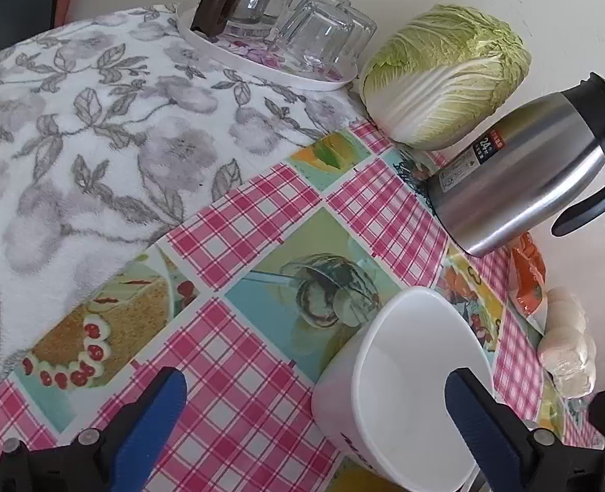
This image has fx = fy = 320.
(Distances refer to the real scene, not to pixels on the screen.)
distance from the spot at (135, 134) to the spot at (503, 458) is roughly 273mm
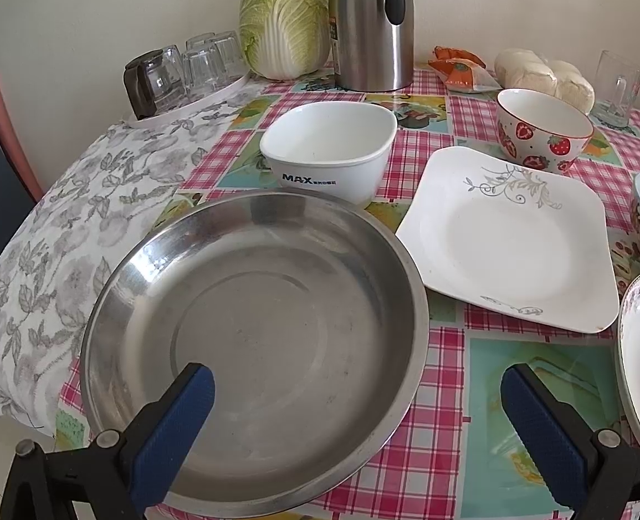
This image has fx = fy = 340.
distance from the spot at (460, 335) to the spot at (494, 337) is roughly 23mm
